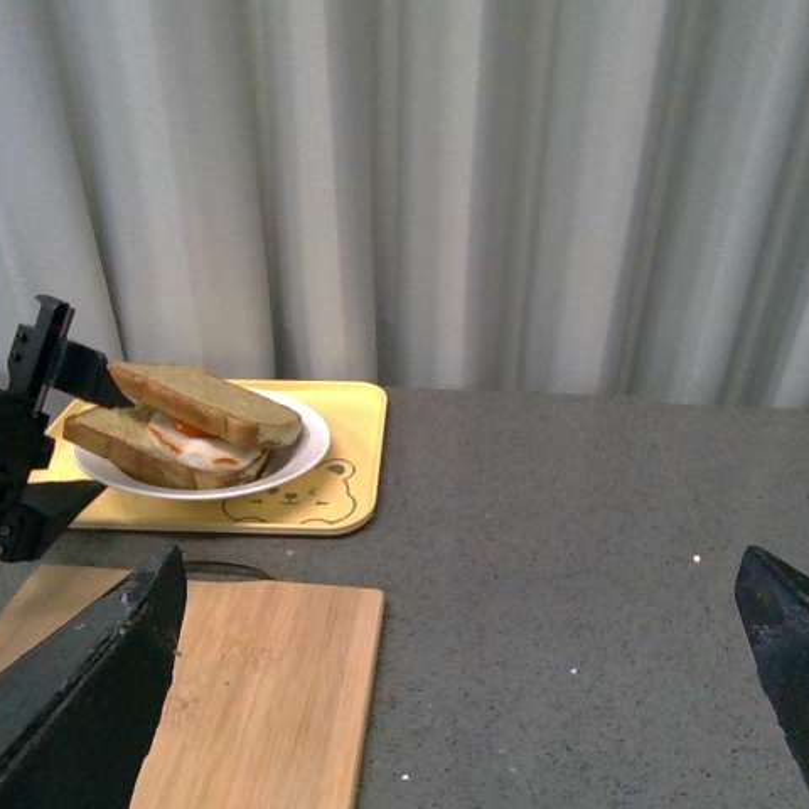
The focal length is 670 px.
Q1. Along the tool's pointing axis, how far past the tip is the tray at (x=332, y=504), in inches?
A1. 13.9 inches

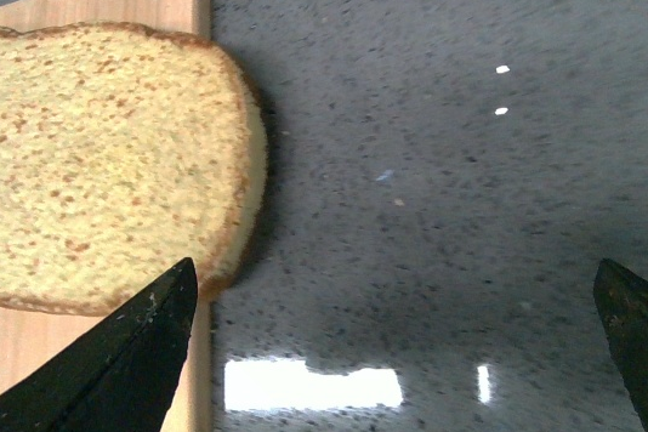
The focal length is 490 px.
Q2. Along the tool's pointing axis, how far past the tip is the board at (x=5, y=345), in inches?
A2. 1.9 inches

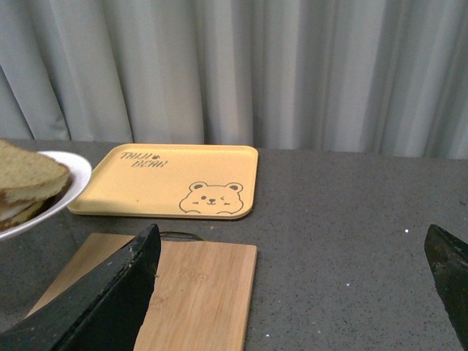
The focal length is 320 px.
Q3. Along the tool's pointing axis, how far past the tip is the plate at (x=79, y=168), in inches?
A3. 10.7 inches

